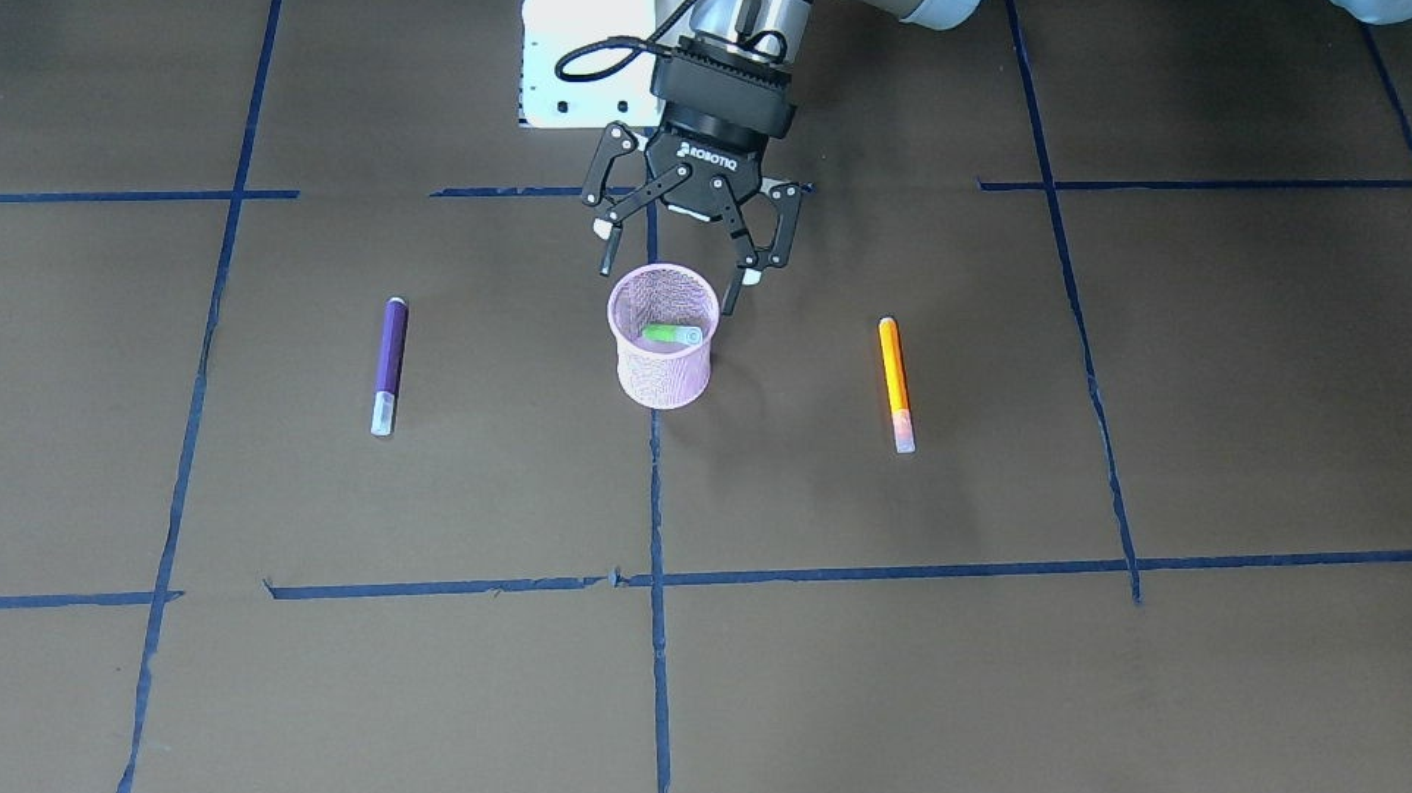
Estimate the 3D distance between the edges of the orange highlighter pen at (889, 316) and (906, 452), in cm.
13.3
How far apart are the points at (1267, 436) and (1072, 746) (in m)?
0.354
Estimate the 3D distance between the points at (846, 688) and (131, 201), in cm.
80.7
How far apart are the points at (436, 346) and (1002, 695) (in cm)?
57.5
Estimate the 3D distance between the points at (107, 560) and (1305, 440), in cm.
103.5
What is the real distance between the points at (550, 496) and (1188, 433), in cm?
57.3
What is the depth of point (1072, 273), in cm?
97.8
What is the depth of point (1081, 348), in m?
0.950
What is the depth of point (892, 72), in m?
1.072
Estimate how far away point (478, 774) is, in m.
0.768
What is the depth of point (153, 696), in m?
0.780
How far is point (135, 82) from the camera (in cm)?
102.1
